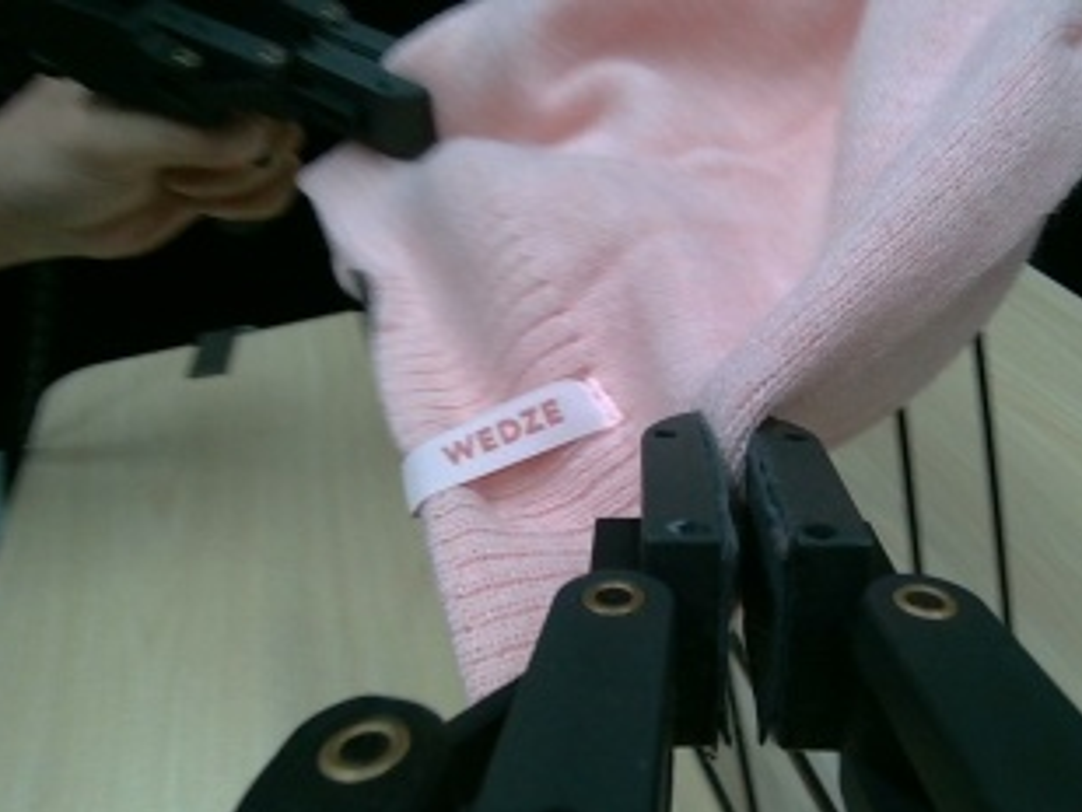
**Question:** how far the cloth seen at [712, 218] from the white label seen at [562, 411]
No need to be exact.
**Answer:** ~6 cm

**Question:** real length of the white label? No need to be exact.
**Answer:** ~4 cm

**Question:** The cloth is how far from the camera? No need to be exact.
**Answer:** ~17 cm

